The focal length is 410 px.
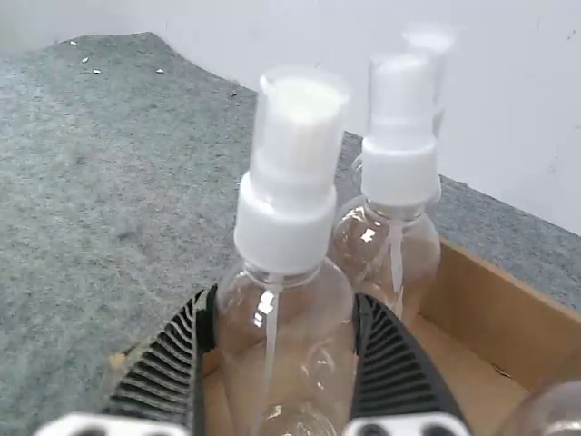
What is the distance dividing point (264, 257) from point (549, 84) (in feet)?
1.054

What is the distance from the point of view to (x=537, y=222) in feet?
1.197

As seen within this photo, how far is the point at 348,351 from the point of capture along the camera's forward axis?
119 millimetres

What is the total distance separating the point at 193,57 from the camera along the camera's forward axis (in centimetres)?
58.0

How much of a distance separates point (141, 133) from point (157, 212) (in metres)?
0.133

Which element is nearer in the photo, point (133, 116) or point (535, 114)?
point (535, 114)

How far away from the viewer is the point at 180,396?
88mm

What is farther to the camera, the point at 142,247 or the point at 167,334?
the point at 142,247

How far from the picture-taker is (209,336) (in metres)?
0.119

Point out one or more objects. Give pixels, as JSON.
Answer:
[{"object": "box wall", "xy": [490, 304]}]

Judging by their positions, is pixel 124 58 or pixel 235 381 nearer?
pixel 235 381

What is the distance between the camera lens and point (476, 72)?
35.2 cm

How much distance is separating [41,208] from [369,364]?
0.992 ft

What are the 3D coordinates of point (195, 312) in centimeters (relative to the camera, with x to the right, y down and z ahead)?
(-2.9, 2.7, 11.6)

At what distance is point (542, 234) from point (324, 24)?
296 millimetres

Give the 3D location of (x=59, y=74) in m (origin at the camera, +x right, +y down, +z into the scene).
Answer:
(-0.292, -0.176, 0.503)

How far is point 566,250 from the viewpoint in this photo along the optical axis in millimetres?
343

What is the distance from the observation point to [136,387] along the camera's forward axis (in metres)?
0.086
